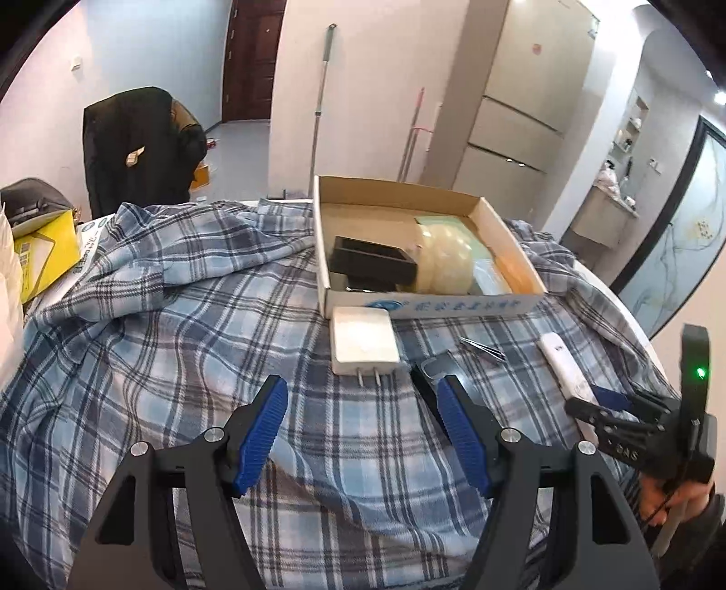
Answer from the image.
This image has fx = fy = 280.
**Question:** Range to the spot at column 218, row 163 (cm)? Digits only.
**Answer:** 204.4

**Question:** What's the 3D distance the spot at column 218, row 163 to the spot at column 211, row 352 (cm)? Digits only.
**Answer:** 259.4

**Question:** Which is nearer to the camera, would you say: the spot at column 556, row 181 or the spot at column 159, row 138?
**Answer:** spot at column 159, row 138

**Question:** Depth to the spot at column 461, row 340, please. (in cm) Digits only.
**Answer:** 24.1

